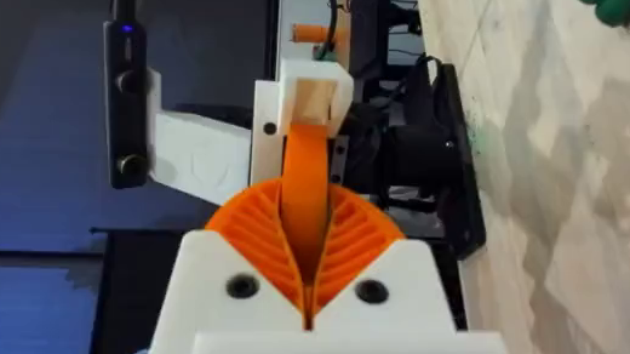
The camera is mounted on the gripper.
What's the depth to the point at 503,75? Use meters. A rough figure will do. Just the number.
0.4
Distance of the point at 47,258 from the lens? Use meters. A rough figure will do. Just the number.
2.1
Who's farther from the camera here, the point at 59,343 or the point at 456,152?
point at 59,343
Depth to the point at 84,72, please. Use meters. A rough figure will do. Just the number.
2.2
What's the distance from my viewpoint to the point at 76,125? Use meters. A rough figure will do. Just the number.
2.2
